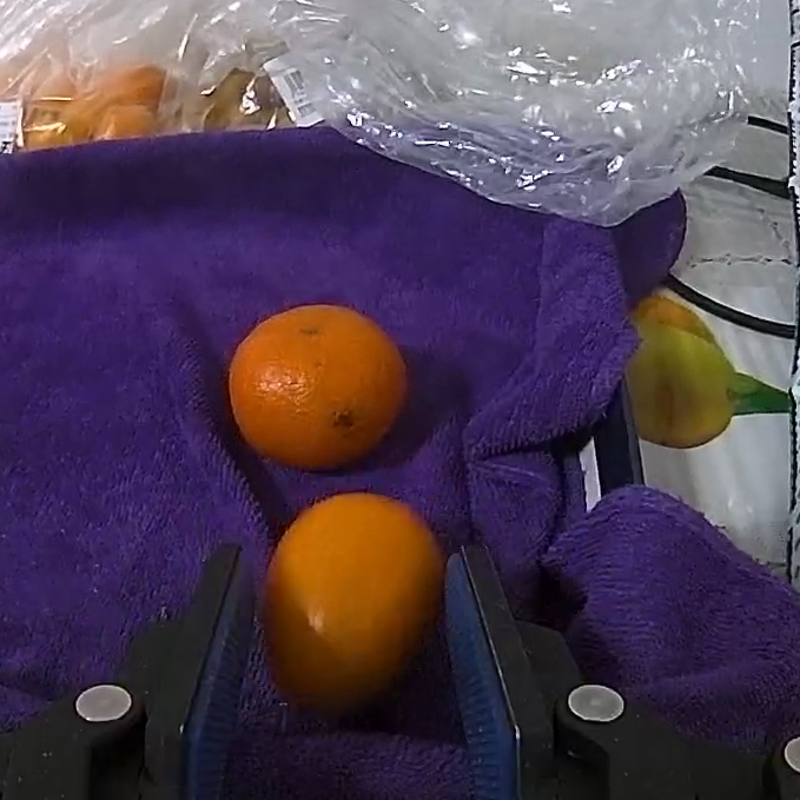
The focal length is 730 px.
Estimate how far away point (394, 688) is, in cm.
11.5
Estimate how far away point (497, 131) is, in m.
0.217
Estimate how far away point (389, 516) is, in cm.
12.4
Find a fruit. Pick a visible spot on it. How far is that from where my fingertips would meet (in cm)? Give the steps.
Where the fingertips would meet: at (354, 581), depth ≈ 12.9 cm
Fruit: at (350, 592), depth ≈ 11.3 cm
Forward = object depth − fingertip depth = 11.3 − 12.9 = -1.6 cm
Right of the fingertips ≈ -0.1 cm
Down from the fingertips ≈ -0.3 cm
Total distance = √(forward² + right² + down²) = √((-1.6)² + (-0.1)² + (-0.3)²) = 1.6 cm
